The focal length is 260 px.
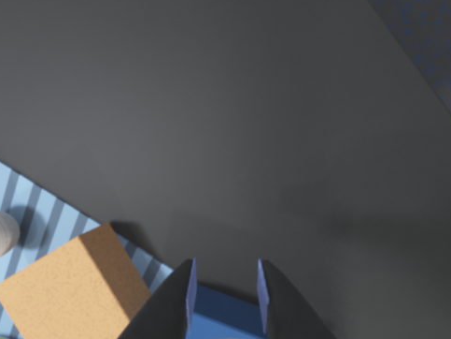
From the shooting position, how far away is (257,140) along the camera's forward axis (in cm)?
18.3

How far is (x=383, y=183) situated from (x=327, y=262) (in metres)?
0.066

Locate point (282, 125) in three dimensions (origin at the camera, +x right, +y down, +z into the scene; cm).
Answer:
(3.8, -2.9, 17.8)

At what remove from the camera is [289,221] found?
184mm

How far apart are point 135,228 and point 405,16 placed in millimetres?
849

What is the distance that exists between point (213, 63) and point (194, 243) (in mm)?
133

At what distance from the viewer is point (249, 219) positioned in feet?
0.624

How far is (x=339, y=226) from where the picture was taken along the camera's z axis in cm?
17.7

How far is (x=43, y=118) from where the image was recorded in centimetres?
21.8

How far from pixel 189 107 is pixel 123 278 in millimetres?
140

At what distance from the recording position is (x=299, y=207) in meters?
0.182

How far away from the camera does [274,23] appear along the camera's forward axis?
0.173 metres

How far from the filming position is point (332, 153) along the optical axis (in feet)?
0.568

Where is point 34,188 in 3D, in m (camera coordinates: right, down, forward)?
(-0.168, 0.017, 0.226)

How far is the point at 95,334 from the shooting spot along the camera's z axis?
188 millimetres

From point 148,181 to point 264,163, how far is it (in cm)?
9.2

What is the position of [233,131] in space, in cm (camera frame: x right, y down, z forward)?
(0.6, -2.6, 18.6)
